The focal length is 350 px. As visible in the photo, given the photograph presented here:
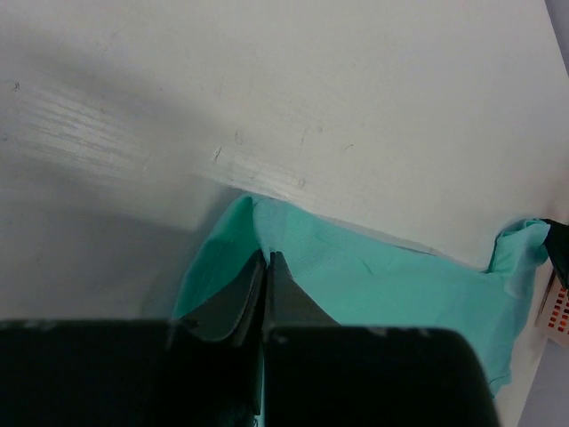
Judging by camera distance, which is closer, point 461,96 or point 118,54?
point 118,54

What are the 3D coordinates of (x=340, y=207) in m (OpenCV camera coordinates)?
(0.033, -0.006, 0.203)

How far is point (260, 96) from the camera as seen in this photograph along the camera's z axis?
15.3 centimetres

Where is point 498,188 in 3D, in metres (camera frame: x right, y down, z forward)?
(0.217, -0.030, 0.349)

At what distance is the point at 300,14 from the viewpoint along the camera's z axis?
156 mm

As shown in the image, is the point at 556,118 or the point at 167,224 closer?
the point at 167,224

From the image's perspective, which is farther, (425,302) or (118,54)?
(425,302)

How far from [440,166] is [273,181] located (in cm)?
16.0

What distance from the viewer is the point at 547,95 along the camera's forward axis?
1.239ft

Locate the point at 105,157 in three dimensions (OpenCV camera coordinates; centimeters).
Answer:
(-6.1, -2.1, 12.0)

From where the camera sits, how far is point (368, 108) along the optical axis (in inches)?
7.85

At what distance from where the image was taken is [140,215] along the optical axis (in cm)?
13.2

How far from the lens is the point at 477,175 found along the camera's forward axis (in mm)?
312

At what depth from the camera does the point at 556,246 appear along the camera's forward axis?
42.4 cm

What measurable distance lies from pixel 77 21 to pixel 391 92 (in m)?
0.165

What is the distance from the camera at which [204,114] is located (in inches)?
5.47

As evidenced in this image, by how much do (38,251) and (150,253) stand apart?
0.122 feet

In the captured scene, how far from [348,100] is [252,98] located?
6.2 cm

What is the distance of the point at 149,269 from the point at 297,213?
0.078 meters

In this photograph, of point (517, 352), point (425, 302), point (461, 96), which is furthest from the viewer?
point (517, 352)

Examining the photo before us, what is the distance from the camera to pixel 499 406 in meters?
0.573

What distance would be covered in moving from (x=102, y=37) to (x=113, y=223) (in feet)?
0.204

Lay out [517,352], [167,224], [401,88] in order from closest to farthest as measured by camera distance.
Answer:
[167,224] → [401,88] → [517,352]
